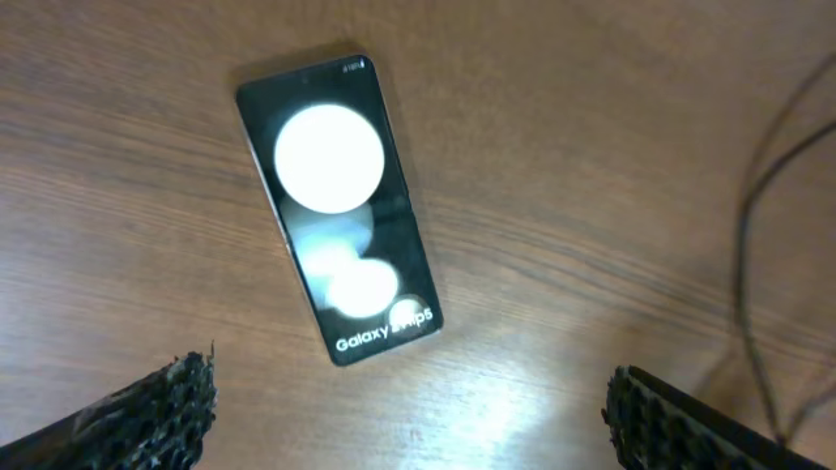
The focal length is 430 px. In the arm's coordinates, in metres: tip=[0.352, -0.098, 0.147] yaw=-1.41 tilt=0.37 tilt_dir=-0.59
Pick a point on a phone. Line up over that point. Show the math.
Phone: pixel (311, 110)
Going straight down, the gripper lands at: (348, 246)
Offset right in the image ≈ -0.017 m
Offset up in the image ≈ 0.074 m
Image right, in the arm's axes = (cos(yaw), sin(yaw)) = (cos(-1.41), sin(-1.41)) = (0.160, -0.987)
Image up, in the arm's axes = (-sin(yaw), cos(yaw)) = (0.987, 0.160)
Move = offset right * image right + offset up * image up = -0.017 * (0.160, -0.987) + 0.074 * (0.987, 0.160) = (0.070, 0.029) m
Target = tip + move = (0.352, -0.098) + (0.070, 0.029) = (0.422, -0.069) m
Length of the move = sqrt(0.070^2 + 0.029^2) = 0.076 m
Already lined up (within 0.02 m)? 0.076 >= 0.02, so no
